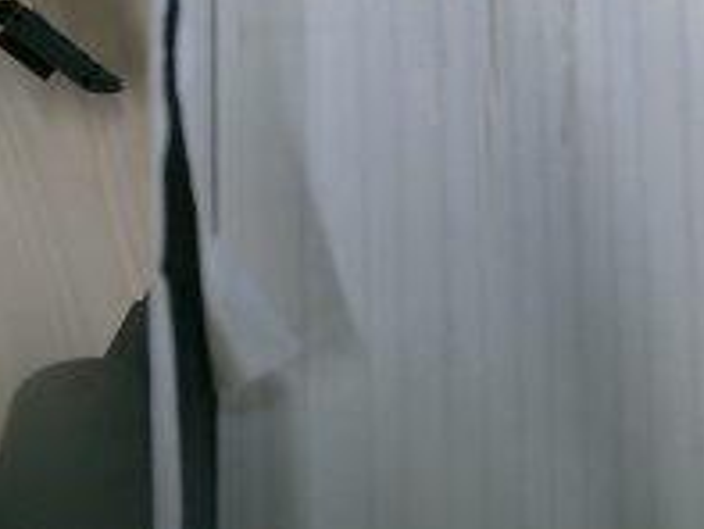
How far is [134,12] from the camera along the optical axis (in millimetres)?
256

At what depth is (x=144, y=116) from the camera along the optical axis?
254mm

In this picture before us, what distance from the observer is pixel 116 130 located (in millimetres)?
254

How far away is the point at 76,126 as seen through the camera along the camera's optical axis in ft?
0.834

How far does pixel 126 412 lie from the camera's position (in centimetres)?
7.0

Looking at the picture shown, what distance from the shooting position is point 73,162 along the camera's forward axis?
0.254m

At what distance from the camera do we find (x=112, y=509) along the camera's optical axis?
5.9 centimetres

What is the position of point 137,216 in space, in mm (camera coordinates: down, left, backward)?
(-16, 70, -253)

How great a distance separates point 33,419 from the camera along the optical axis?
0.225 ft

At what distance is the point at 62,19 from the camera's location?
0.839 ft

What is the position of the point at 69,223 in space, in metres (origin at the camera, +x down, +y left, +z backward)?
(-0.014, 0.093, -0.253)
